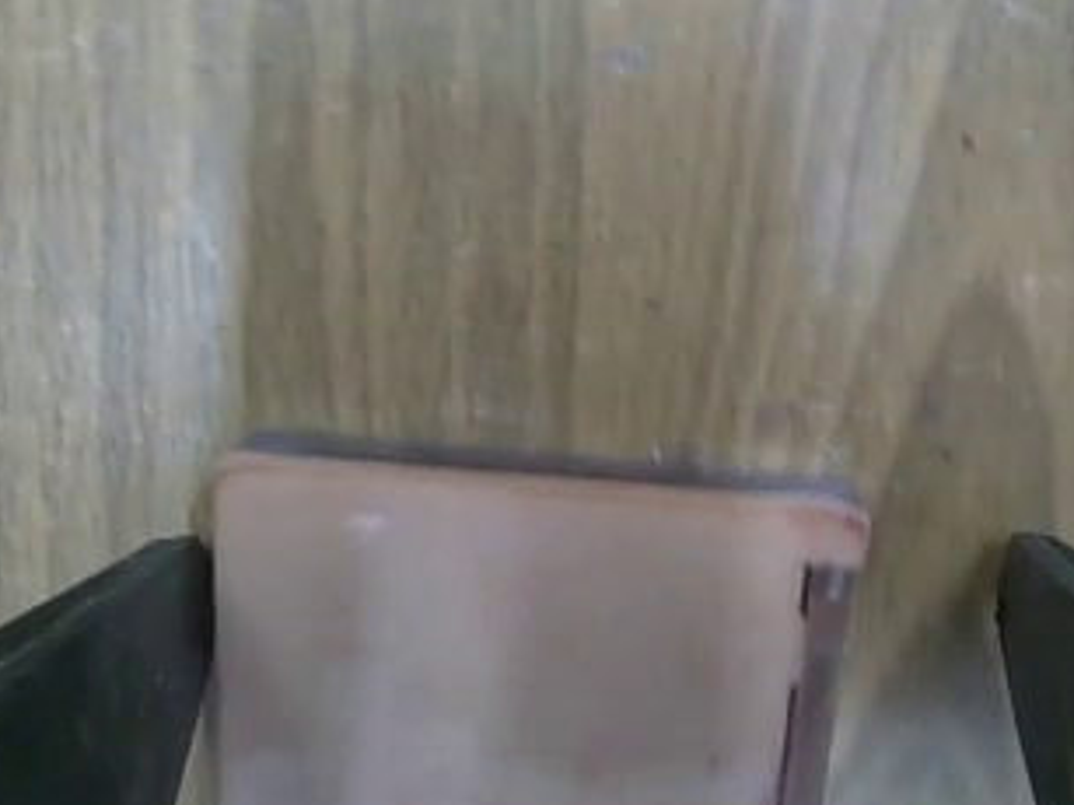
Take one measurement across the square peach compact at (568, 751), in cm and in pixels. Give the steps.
Real size: about 6.6 cm
Edge pixels: (213, 724), (823, 772)
Size in pixels = sqrt((823 - 213)^2 + (772 - 724)^2) = 612 px
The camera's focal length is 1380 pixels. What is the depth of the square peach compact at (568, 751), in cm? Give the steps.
Distance = focal length * real size / size in pixels = 1380 * 6.6 / 612 = 14.9 cm
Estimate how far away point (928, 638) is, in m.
0.15
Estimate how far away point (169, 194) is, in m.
0.14
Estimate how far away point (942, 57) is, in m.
0.14
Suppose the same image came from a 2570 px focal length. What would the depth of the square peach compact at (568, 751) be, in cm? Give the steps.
Distance = focal length * real size / size in pixels = 2570 * 6.6 / 612 = 27.7 cm
